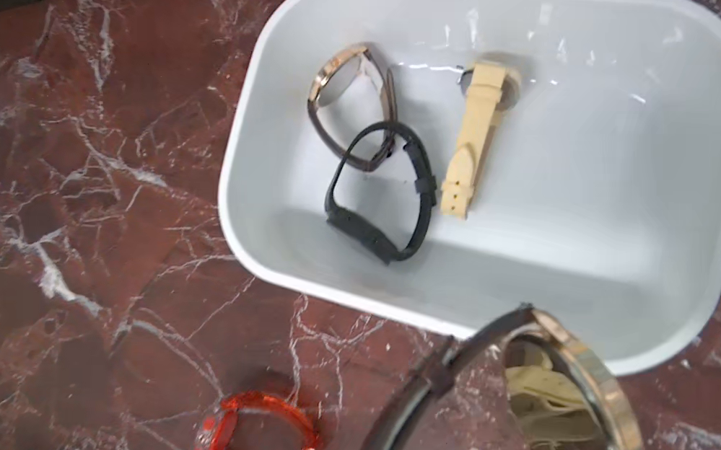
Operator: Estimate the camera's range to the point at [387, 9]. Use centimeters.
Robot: I'd estimate 28.5 cm.
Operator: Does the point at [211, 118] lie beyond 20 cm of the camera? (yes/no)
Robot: Yes
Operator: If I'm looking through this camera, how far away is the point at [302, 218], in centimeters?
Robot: Roughly 32.5 cm.
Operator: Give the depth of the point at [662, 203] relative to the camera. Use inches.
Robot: The camera is 10.6 in from the point at [662, 203].
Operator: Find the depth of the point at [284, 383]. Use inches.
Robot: Approximately 12.4 in.
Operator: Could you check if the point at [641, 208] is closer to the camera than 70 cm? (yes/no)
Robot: Yes
